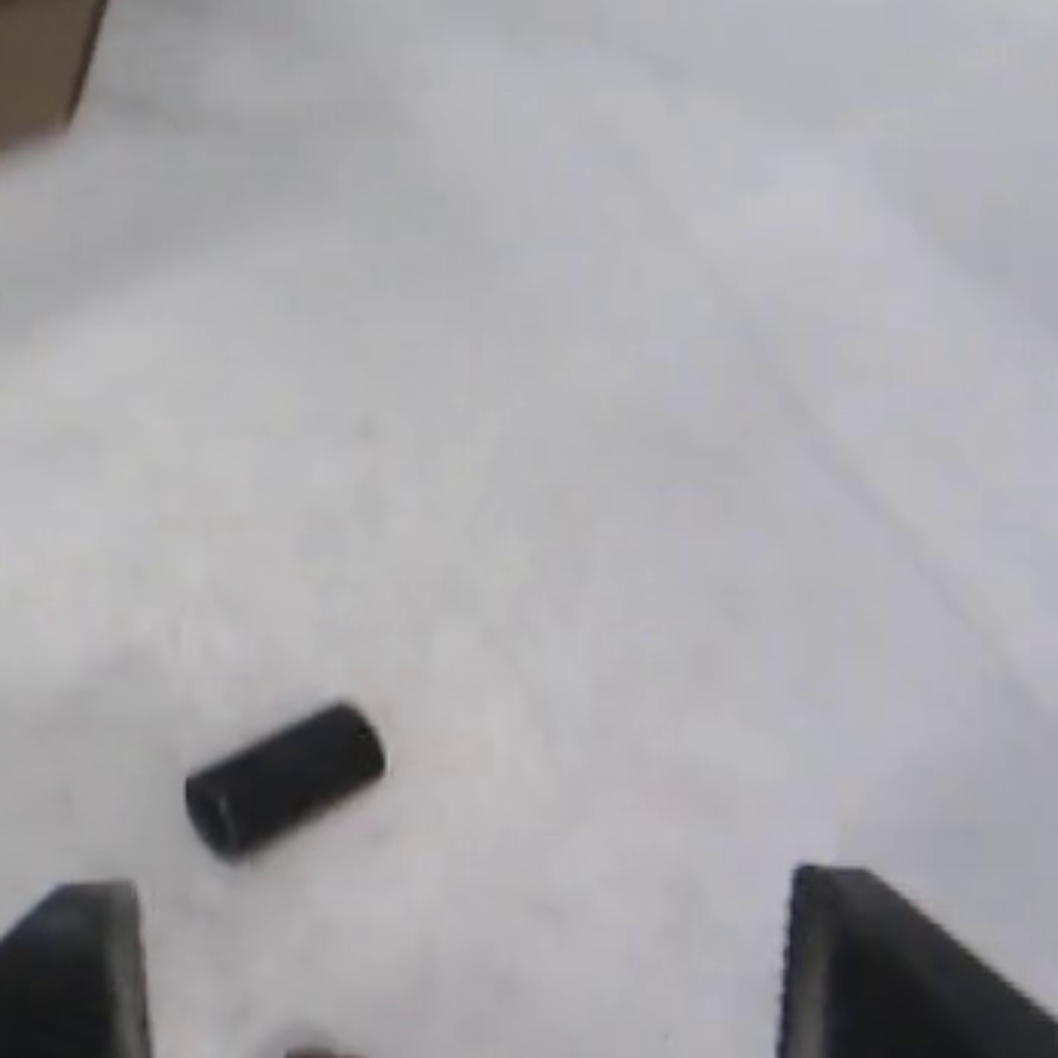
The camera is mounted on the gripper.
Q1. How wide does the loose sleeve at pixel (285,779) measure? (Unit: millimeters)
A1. about 19mm

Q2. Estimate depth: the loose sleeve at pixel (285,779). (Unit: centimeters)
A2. about 29.6cm

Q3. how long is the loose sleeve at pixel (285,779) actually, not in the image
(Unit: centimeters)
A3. about 4.3cm

